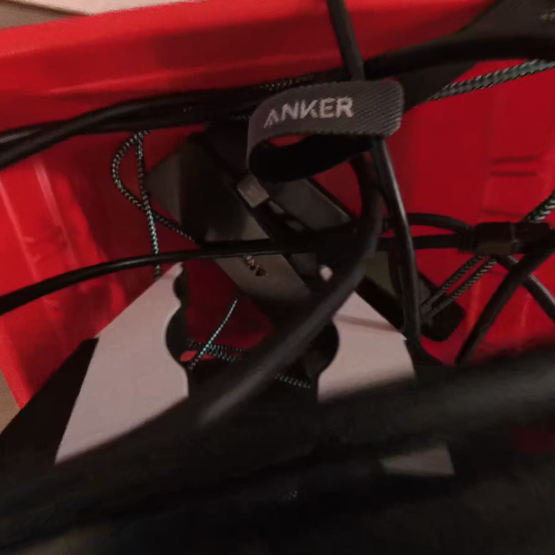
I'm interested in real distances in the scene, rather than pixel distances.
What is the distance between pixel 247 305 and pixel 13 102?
0.478 ft

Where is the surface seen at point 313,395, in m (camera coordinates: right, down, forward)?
(0.008, 0.029, 0.079)

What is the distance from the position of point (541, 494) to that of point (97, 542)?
2.74 inches

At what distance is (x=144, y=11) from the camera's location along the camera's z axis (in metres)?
0.081

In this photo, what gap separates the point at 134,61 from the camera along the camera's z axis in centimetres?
9.3

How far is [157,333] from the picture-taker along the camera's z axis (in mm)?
90

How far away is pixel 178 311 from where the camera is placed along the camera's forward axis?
100 millimetres

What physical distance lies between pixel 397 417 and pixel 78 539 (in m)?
0.058

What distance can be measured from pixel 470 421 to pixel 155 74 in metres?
0.122

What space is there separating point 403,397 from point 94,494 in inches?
2.29

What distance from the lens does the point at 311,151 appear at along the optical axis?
0.312 feet

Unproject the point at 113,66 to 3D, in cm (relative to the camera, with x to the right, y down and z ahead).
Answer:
(-4.6, -5.8, 9.3)

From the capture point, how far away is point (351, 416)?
63mm

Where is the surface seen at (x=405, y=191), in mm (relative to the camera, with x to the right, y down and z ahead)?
(76, -50, 211)

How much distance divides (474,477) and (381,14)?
11.1cm

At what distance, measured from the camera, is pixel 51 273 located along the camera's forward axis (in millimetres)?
121

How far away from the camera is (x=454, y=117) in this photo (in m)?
0.181

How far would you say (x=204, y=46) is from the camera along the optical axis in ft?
0.308
